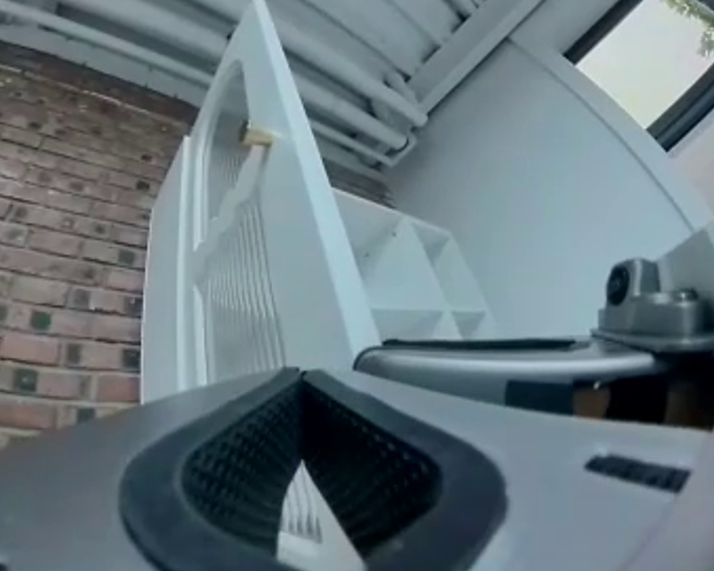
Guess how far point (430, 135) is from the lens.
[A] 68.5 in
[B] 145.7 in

A

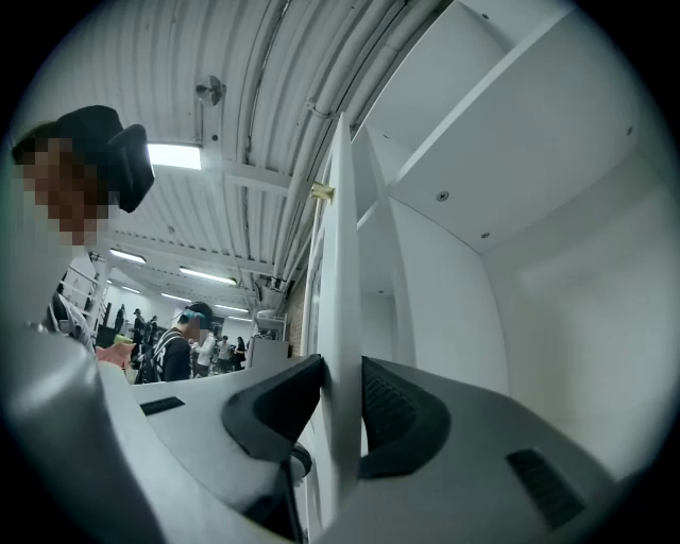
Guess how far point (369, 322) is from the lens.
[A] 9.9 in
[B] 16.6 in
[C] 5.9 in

B

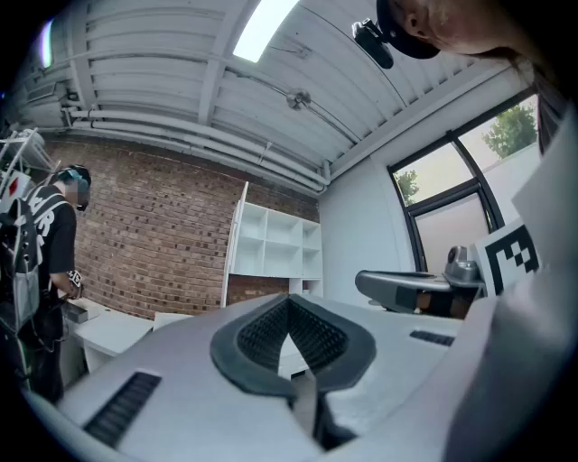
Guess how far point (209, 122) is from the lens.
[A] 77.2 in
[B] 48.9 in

B

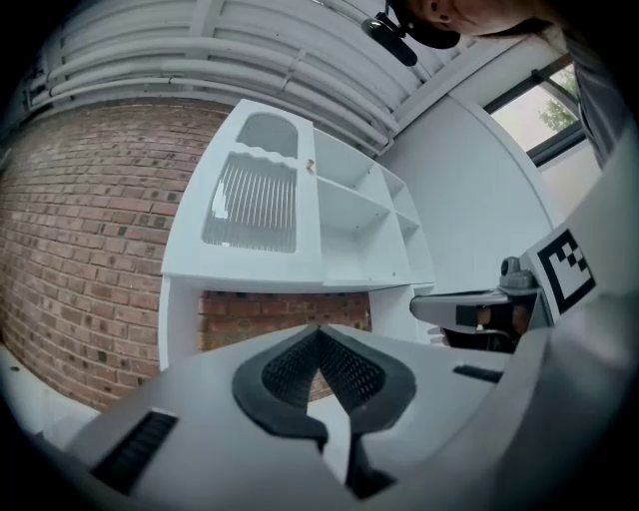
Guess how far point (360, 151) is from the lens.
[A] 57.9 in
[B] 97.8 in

A

